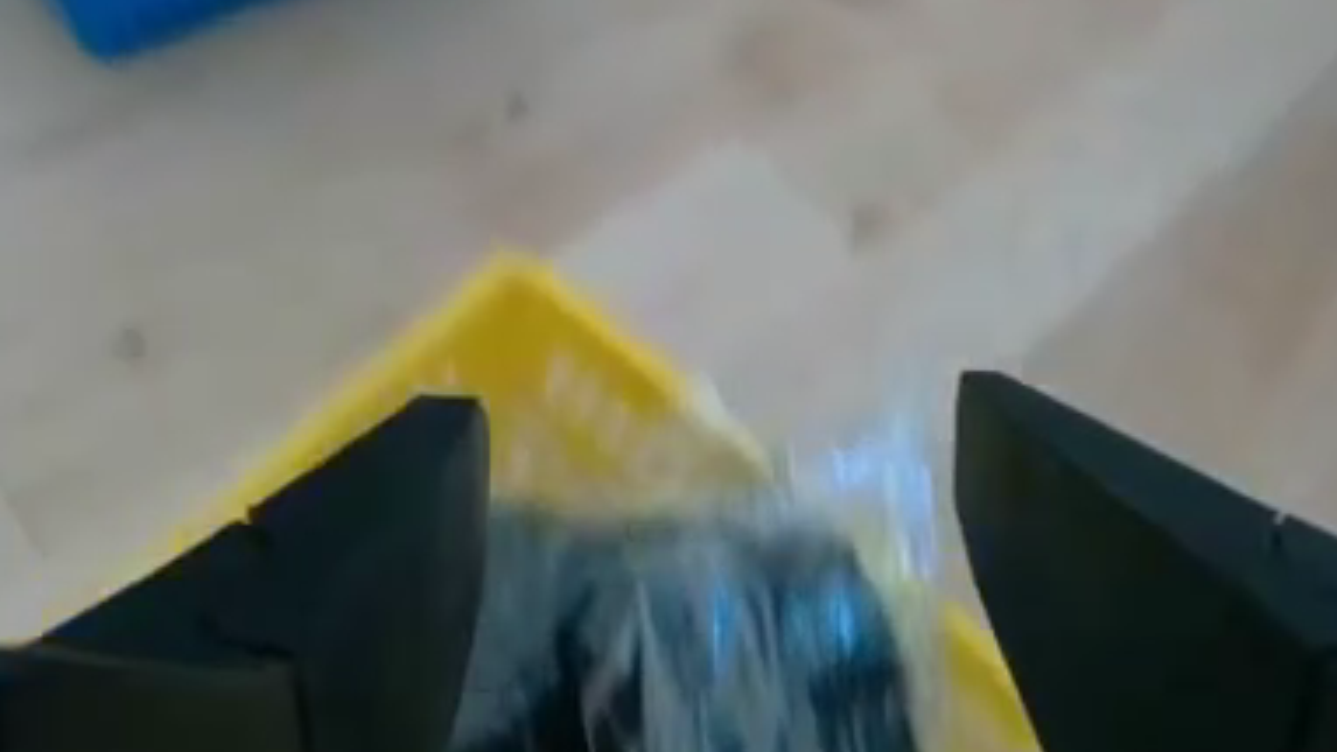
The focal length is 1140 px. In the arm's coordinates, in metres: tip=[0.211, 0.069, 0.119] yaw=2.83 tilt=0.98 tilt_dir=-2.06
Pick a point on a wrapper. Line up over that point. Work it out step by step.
Wrapper: at (708, 627)
Going straight down, the gripper lands at: (535, 642)
Gap right in the image ~ 0.026 m
Gap up in the image ~ 0.002 m
Image right, in the arm's axes = (cos(yaw), sin(yaw)) = (cos(2.83), sin(2.83)) = (-0.952, 0.307)
Image up, in the arm's axes = (-sin(yaw), cos(yaw)) = (-0.307, -0.952)
Move = gap right * image right + gap up * image up = 0.026 * (-0.952, 0.307) + 0.002 * (-0.307, -0.952) = (-0.025, 0.006) m
New position = tip + move = (0.211, 0.069) + (-0.025, 0.006) = (0.186, 0.075) m
Length of the move = sqrt((-0.025)**2 + 0.006**2) = 0.026 m
Lined up before moving (within 0.02 m)? 0.026 >= 0.02, so no
